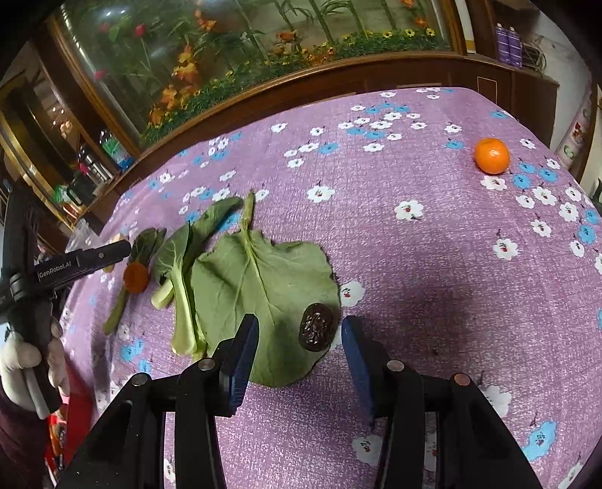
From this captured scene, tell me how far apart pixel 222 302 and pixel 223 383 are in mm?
92

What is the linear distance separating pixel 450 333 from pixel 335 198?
0.455 ft

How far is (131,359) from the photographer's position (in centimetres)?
16.1

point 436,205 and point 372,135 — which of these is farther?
point 372,135

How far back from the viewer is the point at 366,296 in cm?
13.4

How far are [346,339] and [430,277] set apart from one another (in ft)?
0.23

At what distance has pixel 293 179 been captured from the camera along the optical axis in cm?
23.6

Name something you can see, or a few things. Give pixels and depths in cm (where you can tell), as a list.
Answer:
- red tray (69, 419)
- dark wrinkled fruit (316, 326): 11.8 cm
- large green leaf (260, 290): 15.8 cm

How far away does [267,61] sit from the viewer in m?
0.81

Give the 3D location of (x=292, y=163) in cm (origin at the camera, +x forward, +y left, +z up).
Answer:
(25.9, 1.0, 9.5)

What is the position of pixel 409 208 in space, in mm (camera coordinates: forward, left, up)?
(163, -83, 28)

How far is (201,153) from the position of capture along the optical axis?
1.335ft

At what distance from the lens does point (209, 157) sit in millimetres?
386

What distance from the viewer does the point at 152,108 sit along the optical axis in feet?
3.02

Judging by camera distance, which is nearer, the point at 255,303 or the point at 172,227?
the point at 255,303

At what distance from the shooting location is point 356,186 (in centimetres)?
19.7

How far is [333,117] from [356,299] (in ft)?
0.89

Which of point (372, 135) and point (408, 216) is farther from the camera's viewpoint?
point (372, 135)
